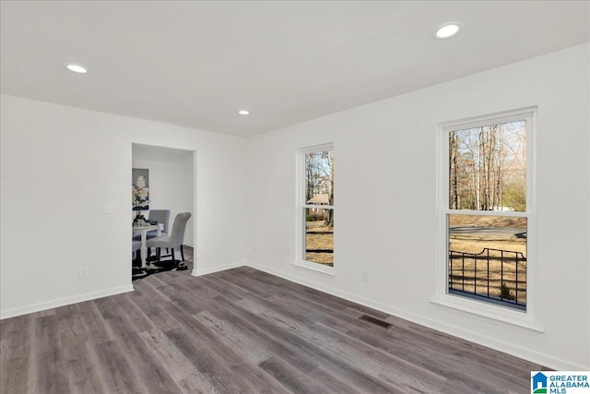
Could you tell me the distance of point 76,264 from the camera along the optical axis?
11.1 ft

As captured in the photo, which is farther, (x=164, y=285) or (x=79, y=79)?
(x=164, y=285)

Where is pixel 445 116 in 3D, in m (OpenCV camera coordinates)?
(1.47, -0.78, 2.61)

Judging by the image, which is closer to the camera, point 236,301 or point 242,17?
point 242,17

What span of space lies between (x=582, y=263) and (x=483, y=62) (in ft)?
5.58

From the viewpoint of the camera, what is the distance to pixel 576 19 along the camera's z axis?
5.47 ft

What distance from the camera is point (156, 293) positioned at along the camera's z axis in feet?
12.0

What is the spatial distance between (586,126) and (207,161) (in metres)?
4.53

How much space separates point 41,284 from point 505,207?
5.02m

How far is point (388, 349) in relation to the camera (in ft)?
7.64

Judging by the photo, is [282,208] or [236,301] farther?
[282,208]

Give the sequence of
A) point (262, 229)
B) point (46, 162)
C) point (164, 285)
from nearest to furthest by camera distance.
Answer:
point (46, 162) < point (164, 285) < point (262, 229)

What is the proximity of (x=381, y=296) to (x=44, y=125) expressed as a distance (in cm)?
444

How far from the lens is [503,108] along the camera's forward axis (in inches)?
89.7

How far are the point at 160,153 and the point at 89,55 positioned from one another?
15.1ft

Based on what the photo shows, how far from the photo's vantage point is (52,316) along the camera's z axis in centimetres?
299

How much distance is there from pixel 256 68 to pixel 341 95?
1.05 metres

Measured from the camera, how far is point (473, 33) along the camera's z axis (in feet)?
5.97

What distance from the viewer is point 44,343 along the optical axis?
2432 mm

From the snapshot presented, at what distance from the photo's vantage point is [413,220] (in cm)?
284

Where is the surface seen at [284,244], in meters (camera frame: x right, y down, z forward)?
(-0.17, 0.79, 4.40)

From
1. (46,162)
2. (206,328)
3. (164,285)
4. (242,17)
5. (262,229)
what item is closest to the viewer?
(242,17)

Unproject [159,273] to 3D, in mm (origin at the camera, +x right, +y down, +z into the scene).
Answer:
(-2305, 1306, 4566)
